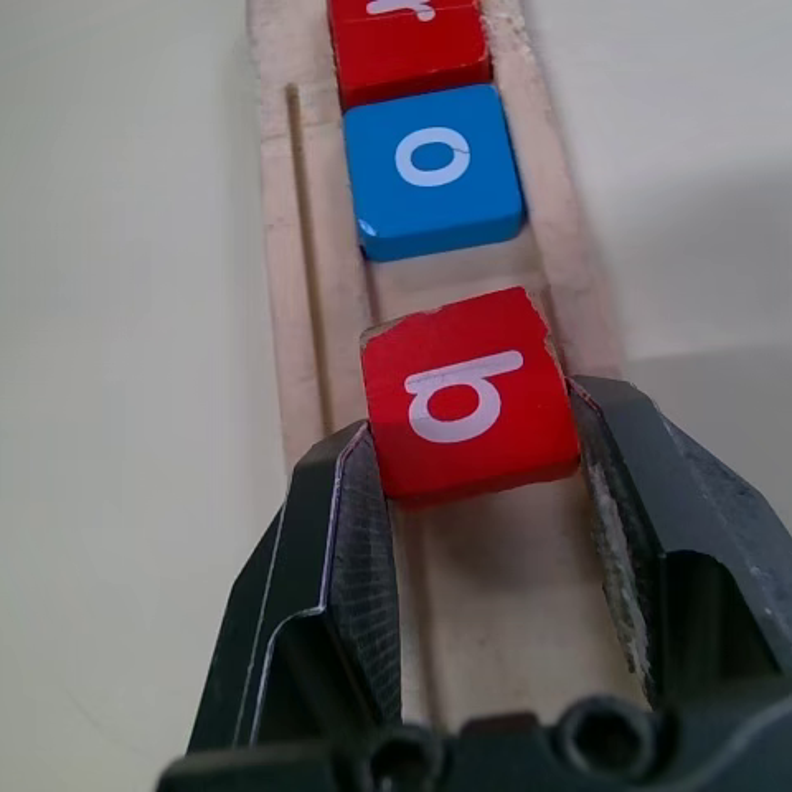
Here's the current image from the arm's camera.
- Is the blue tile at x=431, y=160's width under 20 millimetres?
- No.
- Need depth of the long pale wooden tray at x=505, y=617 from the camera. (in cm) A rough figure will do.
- 10 centimetres or so.
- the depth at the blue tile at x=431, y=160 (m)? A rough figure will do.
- 0.12 metres.
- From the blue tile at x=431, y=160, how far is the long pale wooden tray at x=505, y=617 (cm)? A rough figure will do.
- They're about 8 centimetres apart.
